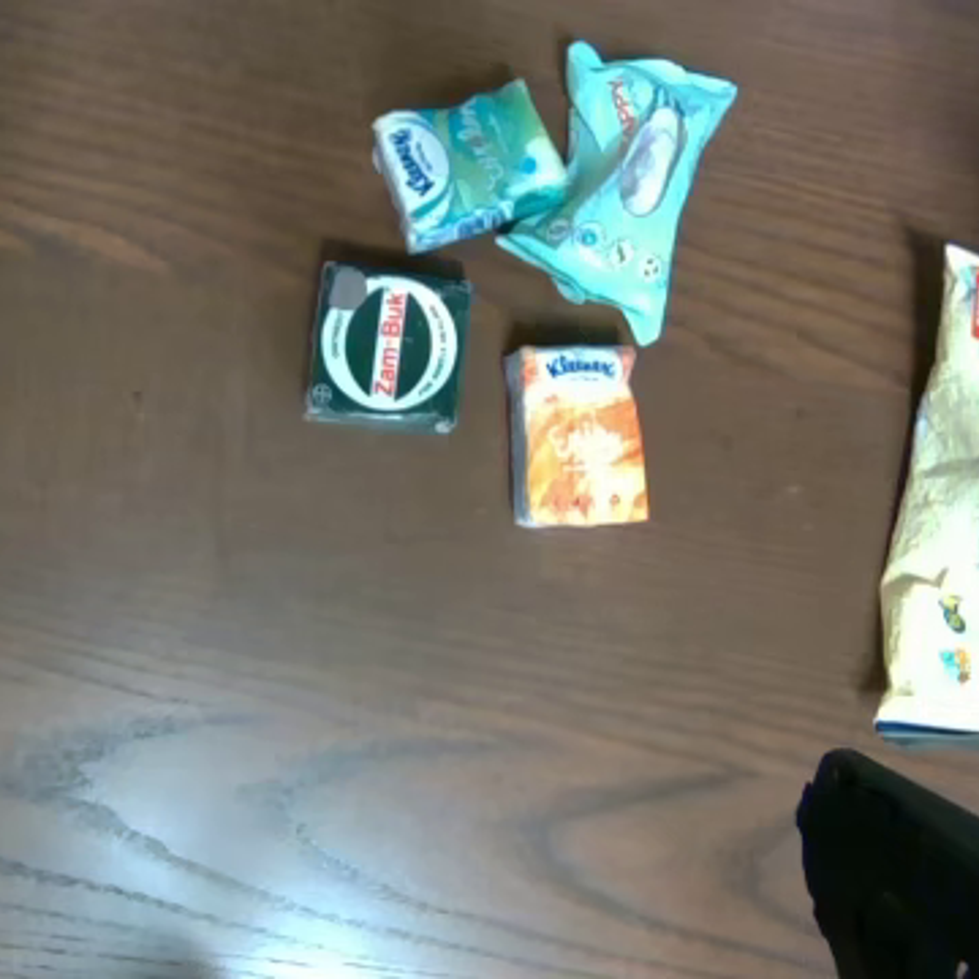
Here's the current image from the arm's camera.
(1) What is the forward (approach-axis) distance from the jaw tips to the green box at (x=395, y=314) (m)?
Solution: 0.286 m
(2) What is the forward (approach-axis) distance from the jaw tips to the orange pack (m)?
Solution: 0.262 m
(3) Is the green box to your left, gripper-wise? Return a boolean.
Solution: False
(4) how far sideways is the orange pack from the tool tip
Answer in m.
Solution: Right: 0.083 m
